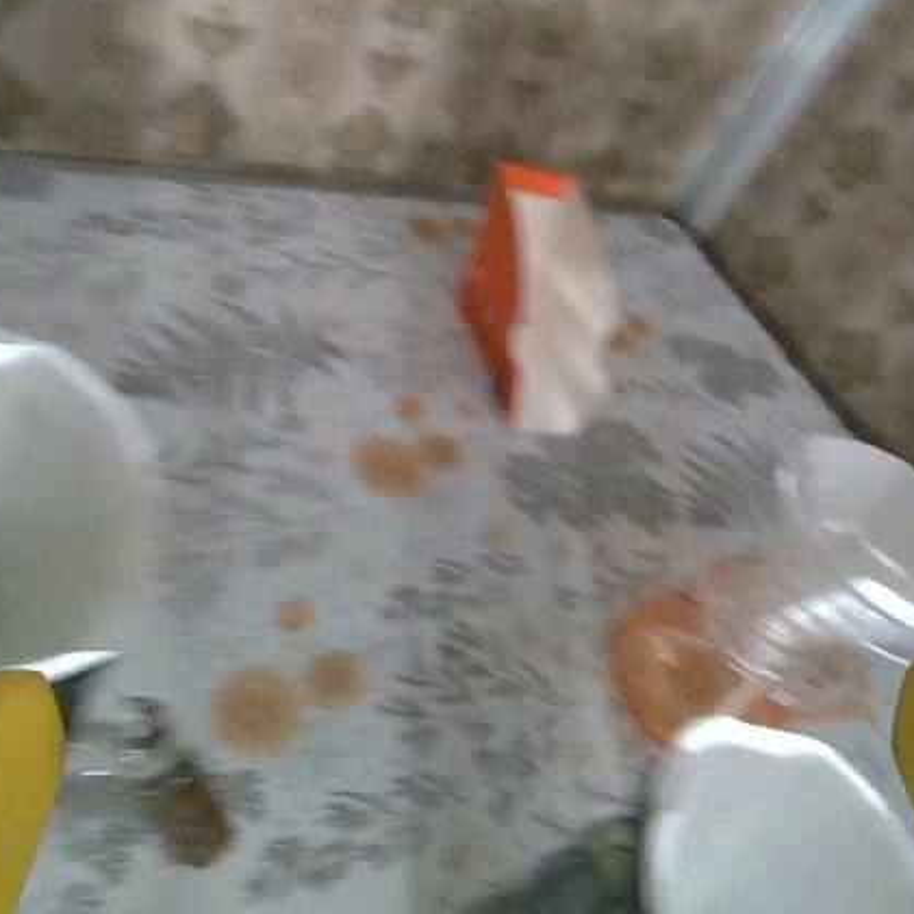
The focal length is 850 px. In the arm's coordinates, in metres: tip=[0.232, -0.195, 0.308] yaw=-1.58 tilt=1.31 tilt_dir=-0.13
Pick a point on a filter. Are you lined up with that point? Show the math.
Filter: pixel (780, 817)
Where the gripper would land if it went straight down: below the image
Gap right in the image ≈ 0.169 m
Gap up in the image ≈ 0.063 m
Image right, in the arm's axes = (cos(yaw), sin(yaw)) = (cos(-1.58), sin(-1.58)) = (-0.009, -1.000)
Image up, in the arm's axes = (-sin(yaw), cos(yaw)) = (1.000, -0.009)
Move = gap right · image right + gap up · image up = 0.169 · (-0.009, -1.000) + 0.063 · (1.000, -0.009) = (0.061, -0.170) m
Target = tip + move = (0.232, -0.195) + (0.061, -0.170) = (0.293, -0.365) m
Length of the move = √(0.061² + (-0.170)²) = 0.181 m
Lined up (within 0.02 m)? 0.181 ≥ 0.02, so no
